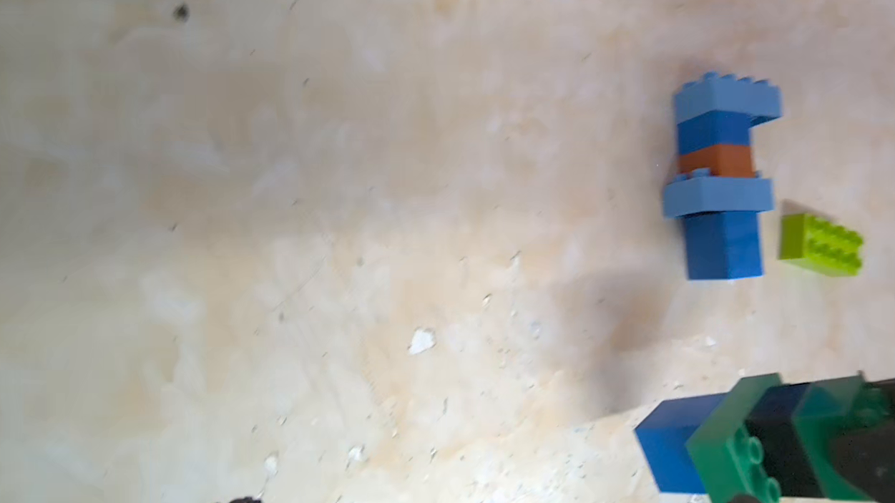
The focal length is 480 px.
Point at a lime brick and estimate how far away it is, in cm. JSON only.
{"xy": [820, 245], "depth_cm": 33.9}
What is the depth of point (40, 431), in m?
0.174
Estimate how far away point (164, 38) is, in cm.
19.8
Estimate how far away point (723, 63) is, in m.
0.342
